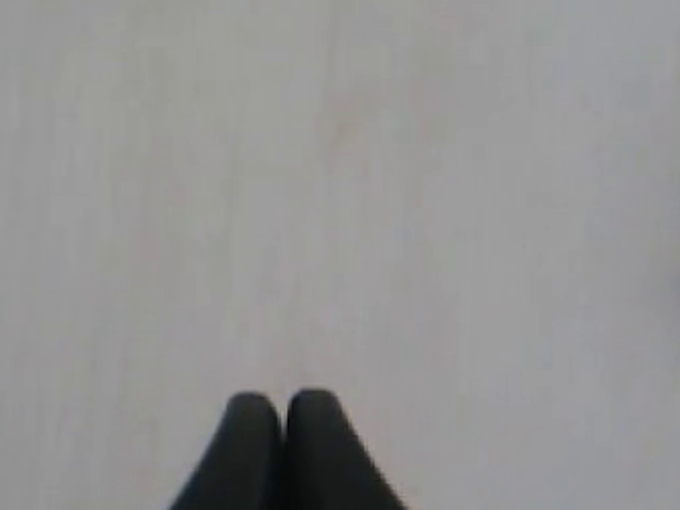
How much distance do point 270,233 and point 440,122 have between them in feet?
0.122

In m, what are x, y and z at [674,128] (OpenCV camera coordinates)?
(0.057, -0.022, 0.173)

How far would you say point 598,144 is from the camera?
17.5cm

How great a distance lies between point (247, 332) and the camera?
0.189 metres

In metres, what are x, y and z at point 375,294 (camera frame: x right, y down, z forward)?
(0.006, 0.007, 0.185)

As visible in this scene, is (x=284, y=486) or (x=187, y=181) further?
(x=187, y=181)

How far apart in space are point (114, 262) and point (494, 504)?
0.085 m

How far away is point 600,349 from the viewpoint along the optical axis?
0.183m

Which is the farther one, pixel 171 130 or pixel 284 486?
pixel 171 130

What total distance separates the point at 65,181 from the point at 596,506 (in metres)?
0.116

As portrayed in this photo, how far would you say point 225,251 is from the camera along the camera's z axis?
186mm

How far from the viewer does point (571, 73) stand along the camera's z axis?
17.3 cm

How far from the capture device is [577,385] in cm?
18.5

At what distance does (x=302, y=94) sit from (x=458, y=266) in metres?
0.042

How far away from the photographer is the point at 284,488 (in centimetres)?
9.6

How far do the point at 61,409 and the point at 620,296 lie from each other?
0.108 m

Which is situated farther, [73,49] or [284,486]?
[73,49]

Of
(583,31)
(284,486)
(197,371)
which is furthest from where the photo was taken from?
(197,371)

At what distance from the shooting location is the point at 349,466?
9.9cm

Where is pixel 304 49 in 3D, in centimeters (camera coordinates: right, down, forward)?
(-0.6, -3.7, 17.7)

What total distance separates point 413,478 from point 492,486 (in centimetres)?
1.5

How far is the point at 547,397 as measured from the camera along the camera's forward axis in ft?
0.609

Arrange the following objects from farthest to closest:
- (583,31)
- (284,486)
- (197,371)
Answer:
(197,371) > (583,31) > (284,486)
